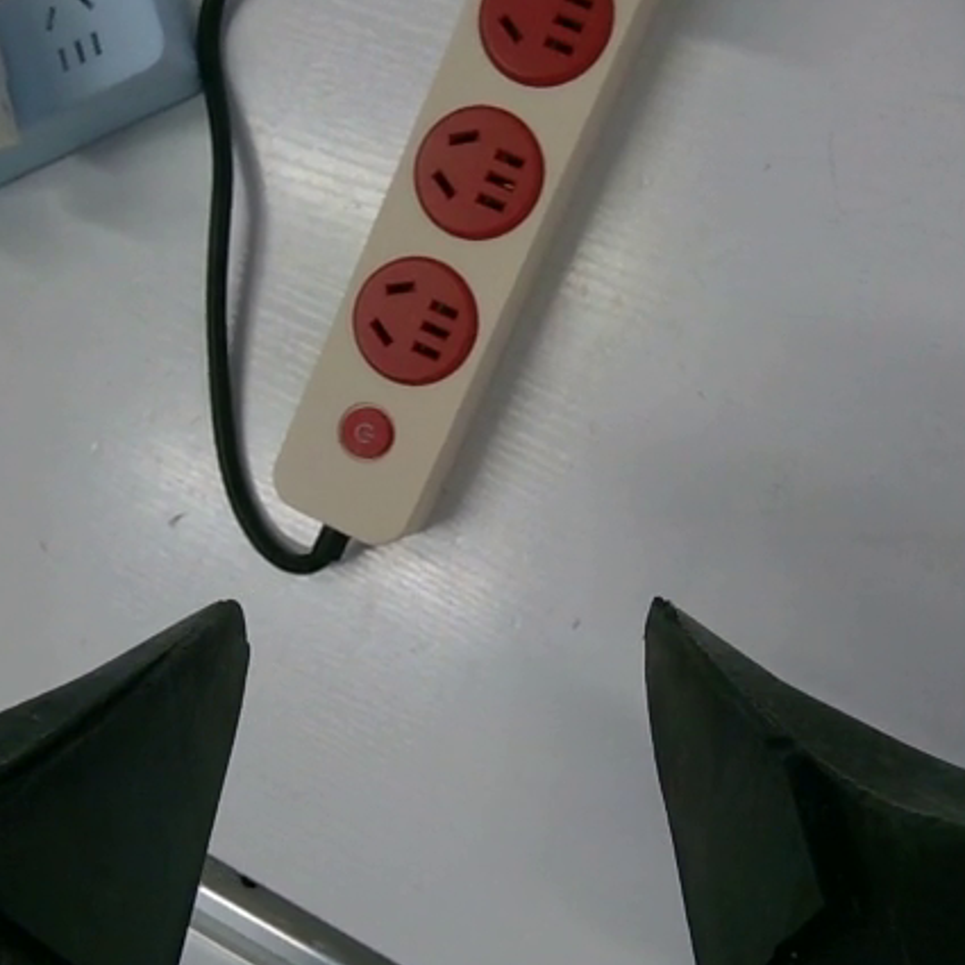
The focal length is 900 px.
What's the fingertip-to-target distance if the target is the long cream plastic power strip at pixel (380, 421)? Around 12.4 centimetres
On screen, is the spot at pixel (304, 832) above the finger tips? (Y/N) N
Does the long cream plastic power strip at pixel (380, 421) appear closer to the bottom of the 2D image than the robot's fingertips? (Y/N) N
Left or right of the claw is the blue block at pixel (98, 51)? Left
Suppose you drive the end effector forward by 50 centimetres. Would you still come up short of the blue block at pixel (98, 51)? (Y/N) N
